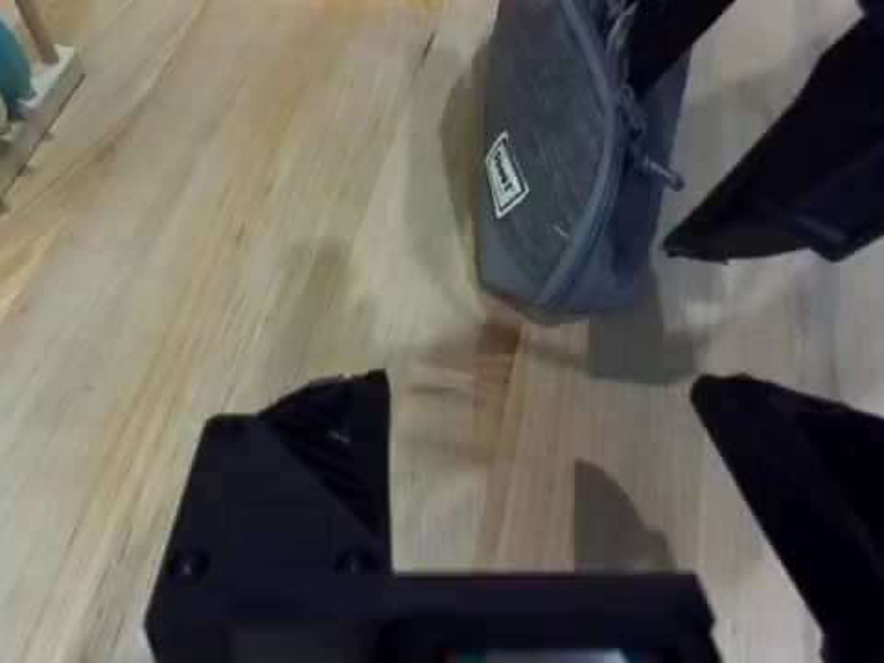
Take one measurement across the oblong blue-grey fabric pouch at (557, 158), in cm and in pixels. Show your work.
Real size ≈ 8.3 cm
Opposite edges: (485, 153), (666, 168)
Size in pixels = √((666 − 485)² + (168 − 153)²) = 182 px
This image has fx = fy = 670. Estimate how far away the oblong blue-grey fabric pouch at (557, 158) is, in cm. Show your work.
Depth = focal length × real size / size in pixels = 670 × 8.3 / 182 = 30.6 cm
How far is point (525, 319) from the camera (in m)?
0.326
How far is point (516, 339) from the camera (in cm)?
32.1
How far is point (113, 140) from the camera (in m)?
0.353
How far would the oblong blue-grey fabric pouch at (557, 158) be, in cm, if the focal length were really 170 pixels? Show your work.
Depth = focal length × real size / size in pixels = 170 × 8.3 / 182 = 7.8 cm
